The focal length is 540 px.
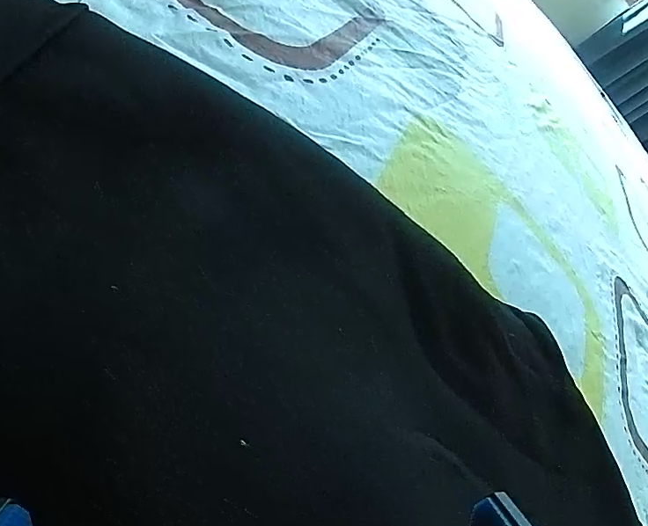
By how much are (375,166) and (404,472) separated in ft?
0.546

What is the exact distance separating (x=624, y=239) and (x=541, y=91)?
234mm

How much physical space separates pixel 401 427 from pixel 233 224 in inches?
3.42

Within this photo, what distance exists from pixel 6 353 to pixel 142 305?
0.037 meters

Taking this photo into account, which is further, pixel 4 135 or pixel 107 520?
pixel 4 135

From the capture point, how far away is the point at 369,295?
0.193 m

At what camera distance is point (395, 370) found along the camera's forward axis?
0.188m

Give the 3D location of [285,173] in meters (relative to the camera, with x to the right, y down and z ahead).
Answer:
(-0.013, -0.031, 0.186)

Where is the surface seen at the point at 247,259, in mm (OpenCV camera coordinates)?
(-23, -1, 162)

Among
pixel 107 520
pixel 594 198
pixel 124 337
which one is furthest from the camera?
pixel 594 198

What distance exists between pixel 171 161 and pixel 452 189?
216 millimetres

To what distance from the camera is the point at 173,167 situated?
158 mm

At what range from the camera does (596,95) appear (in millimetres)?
1233

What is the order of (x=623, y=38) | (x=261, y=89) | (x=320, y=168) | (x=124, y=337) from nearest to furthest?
(x=124, y=337) < (x=320, y=168) < (x=261, y=89) < (x=623, y=38)

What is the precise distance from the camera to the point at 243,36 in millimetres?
265

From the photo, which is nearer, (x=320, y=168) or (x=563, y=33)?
(x=320, y=168)

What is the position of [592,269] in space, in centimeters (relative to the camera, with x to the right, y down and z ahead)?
(25.9, -0.2, 47.9)

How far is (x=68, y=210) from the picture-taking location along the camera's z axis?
131 millimetres

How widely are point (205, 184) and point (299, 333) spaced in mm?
54

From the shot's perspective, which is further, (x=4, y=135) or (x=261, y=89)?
(x=261, y=89)

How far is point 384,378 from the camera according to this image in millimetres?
182

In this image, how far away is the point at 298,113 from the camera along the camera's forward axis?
10.18 inches

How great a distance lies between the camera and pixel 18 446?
100mm
